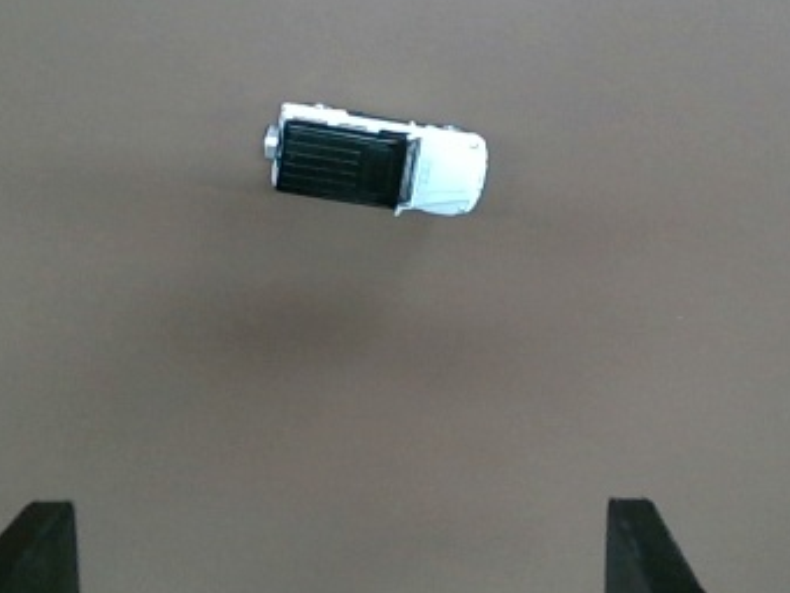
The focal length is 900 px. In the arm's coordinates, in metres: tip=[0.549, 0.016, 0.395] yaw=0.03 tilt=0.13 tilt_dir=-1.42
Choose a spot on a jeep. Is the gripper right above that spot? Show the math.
Jeep: pixel (382, 159)
Where the gripper would land: (371, 157)
Error right in the image ≈ 0.006 m
Error up in the image ≈ -0.001 m
Image right, in the arm's axes = (cos(yaw), sin(yaw)) = (cos(0.03), sin(0.03)) = (1.000, 0.030)
Image up, in the arm's axes = (-sin(yaw), cos(yaw)) = (-0.030, 1.000)
Move = error right · image right + error up · image up = 0.006 · (1.000, 0.030) + (-0.001) · (-0.030, 1.000) = (0.006, -0.001) m
Target = tip + move = (0.549, 0.016) + (0.006, -0.001) = (0.555, 0.015) m
Distance to move = √(0.006² + (-0.001)²) = 0.006 m
Lined up (within 0.02 m)? 0.006 < 0.02, so yes
